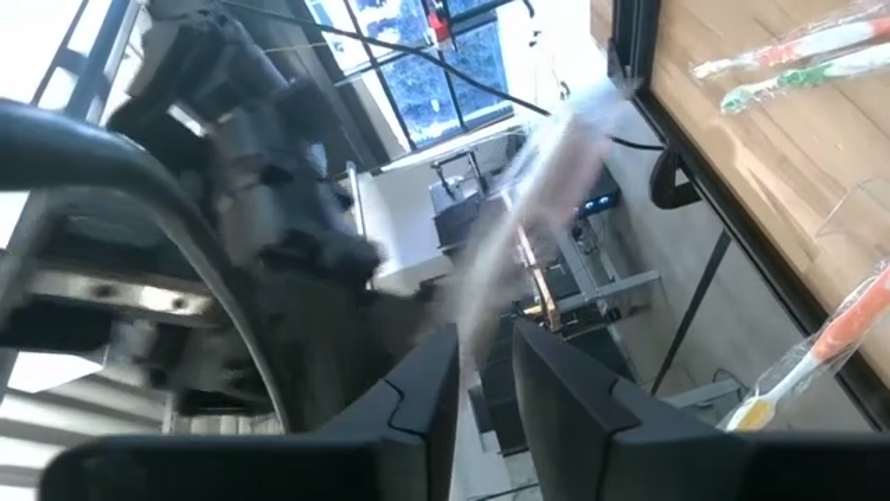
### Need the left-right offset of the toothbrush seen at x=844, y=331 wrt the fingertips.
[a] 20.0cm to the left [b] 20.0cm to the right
[b]

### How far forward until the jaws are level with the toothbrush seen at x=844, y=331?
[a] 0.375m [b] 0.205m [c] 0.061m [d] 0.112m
[d]

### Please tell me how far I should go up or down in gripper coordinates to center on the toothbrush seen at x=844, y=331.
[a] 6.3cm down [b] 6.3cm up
[a]

